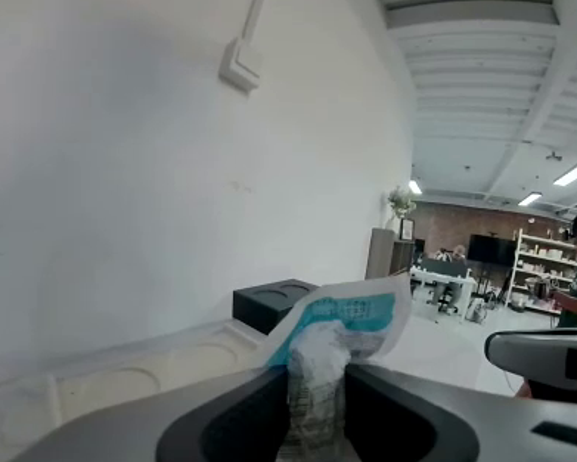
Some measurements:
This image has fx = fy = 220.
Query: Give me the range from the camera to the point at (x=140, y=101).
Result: approx. 33.0 cm
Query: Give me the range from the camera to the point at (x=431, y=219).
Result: approx. 446.5 cm
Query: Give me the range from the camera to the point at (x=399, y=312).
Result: approx. 9.7 cm
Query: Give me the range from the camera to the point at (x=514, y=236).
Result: approx. 349.5 cm
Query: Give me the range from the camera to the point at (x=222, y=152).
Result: approx. 46.9 cm
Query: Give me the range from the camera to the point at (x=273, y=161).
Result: approx. 58.9 cm
